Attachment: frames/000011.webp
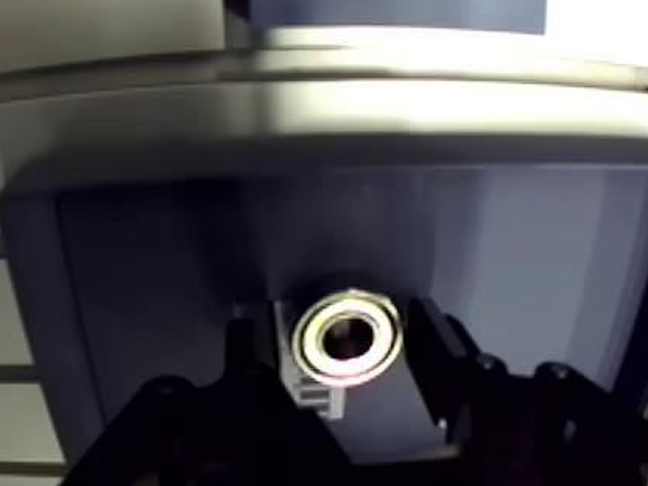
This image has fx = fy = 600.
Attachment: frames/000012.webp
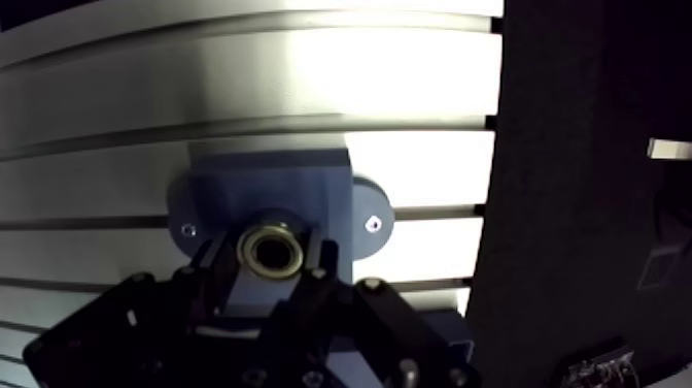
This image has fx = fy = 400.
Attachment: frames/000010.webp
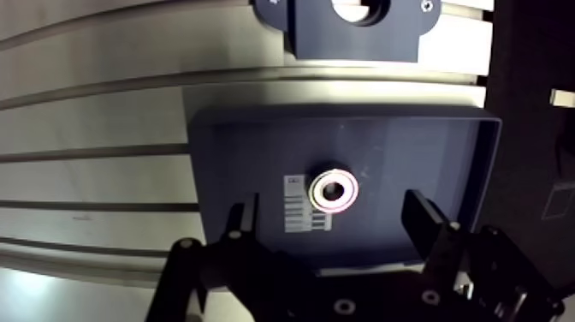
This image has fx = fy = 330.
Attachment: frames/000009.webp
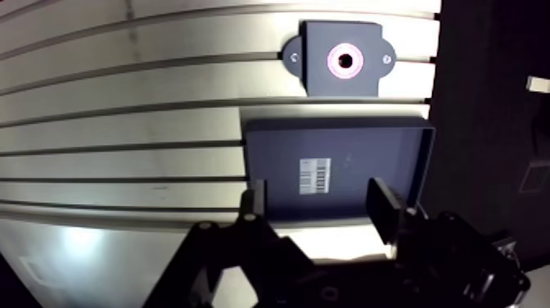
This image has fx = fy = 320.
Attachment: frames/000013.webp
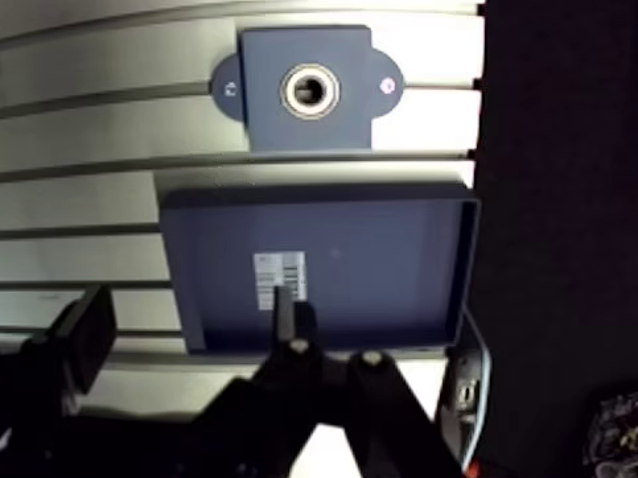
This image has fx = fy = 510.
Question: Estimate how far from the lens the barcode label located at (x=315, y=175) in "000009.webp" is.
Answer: about 37.3 cm

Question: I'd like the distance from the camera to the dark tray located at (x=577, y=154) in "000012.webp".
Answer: about 121.4 cm

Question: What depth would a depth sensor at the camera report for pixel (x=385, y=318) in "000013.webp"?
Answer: about 39.1 cm

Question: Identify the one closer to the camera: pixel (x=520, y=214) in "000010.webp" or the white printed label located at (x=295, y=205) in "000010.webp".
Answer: the white printed label located at (x=295, y=205) in "000010.webp"

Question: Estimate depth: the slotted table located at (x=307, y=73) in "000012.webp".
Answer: about 17.4 cm

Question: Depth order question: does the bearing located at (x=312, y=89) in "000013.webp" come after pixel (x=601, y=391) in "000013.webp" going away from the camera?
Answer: no

